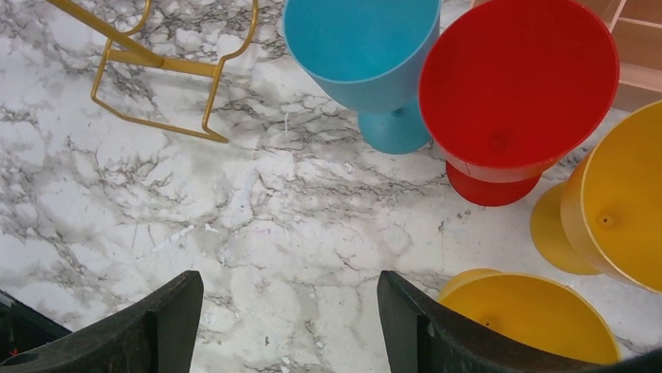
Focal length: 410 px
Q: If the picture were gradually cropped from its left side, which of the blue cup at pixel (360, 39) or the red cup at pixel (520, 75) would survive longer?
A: the red cup
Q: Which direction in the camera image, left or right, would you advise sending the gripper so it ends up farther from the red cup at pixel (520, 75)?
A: left
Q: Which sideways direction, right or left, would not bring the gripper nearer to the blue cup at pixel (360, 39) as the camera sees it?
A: left
